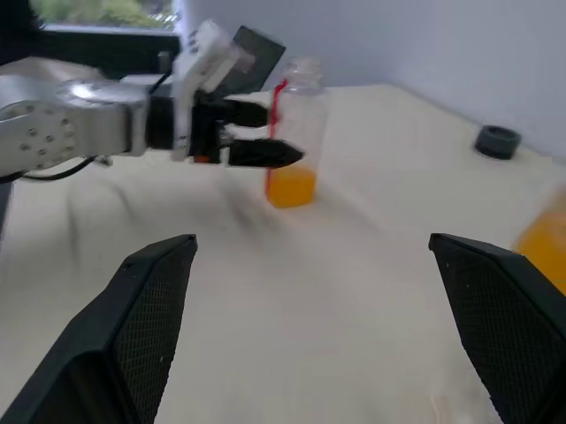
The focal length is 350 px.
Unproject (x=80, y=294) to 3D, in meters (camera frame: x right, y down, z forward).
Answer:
(-0.157, 0.065, 0.277)

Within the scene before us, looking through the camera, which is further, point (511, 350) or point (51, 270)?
point (51, 270)

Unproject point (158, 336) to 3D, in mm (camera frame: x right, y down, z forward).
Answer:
(-25, 26, 74)

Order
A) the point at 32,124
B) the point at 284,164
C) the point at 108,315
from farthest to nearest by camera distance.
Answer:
the point at 284,164 → the point at 32,124 → the point at 108,315

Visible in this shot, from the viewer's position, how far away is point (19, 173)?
0.266 metres

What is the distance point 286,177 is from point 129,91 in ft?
0.552

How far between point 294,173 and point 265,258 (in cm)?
9.9

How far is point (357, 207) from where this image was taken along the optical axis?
1.319 feet

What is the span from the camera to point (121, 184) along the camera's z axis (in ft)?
1.322

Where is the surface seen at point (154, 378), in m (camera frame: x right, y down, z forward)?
(-0.025, 0.034, 0.071)

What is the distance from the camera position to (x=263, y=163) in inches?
13.02

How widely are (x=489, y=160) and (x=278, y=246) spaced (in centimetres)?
40.2

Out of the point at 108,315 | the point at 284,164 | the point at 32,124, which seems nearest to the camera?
the point at 108,315

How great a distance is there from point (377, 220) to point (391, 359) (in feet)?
0.563

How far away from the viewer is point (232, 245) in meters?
0.334

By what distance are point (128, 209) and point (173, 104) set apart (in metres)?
0.134

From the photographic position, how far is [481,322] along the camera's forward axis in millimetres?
78

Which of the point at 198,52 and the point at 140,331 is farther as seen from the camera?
the point at 198,52

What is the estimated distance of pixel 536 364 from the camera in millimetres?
62

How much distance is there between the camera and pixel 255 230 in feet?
1.158

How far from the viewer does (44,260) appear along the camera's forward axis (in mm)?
304

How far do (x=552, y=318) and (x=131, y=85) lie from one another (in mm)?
326

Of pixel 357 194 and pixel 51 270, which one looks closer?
pixel 51 270
